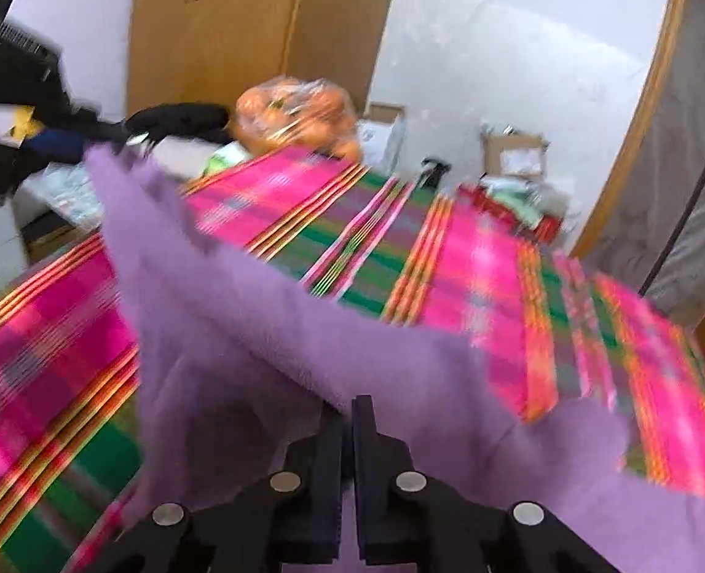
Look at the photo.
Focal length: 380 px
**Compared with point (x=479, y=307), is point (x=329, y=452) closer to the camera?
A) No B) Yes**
B) Yes

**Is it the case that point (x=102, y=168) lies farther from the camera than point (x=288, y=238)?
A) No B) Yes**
A) No

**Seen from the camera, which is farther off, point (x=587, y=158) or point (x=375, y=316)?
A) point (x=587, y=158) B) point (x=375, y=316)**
A) point (x=587, y=158)

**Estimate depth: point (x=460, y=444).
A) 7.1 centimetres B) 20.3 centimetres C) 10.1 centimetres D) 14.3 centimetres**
B) 20.3 centimetres

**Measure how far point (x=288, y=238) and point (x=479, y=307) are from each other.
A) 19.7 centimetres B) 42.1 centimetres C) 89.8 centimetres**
A) 19.7 centimetres

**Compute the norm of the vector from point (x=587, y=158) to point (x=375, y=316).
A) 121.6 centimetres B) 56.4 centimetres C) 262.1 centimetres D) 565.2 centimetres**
A) 121.6 centimetres

